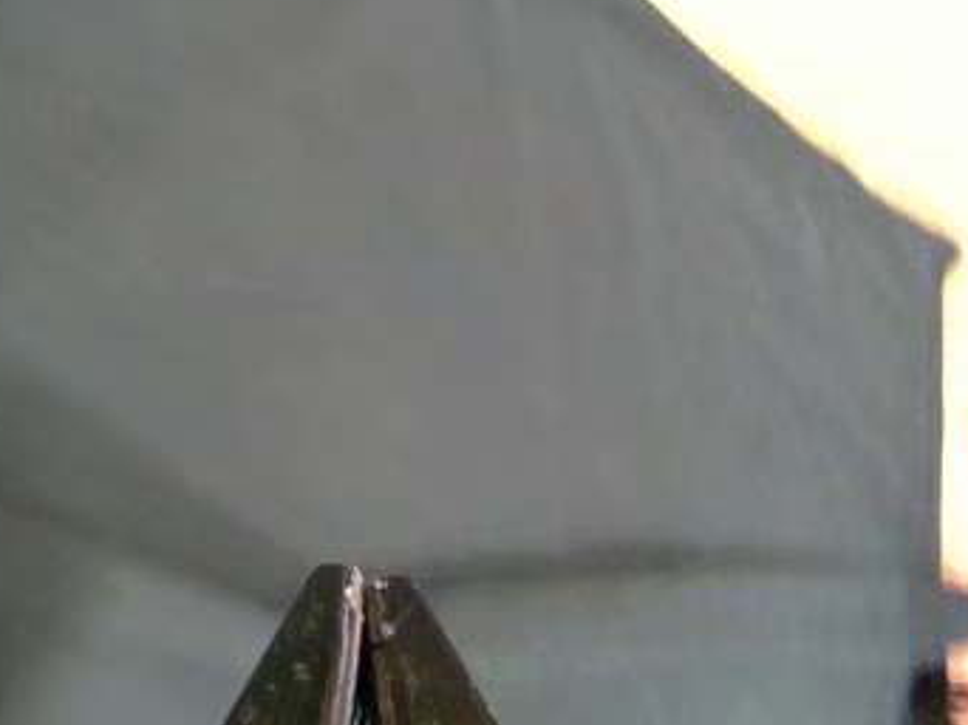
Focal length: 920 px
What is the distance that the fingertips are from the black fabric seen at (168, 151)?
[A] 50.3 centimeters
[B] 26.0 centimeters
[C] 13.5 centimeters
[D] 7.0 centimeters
C

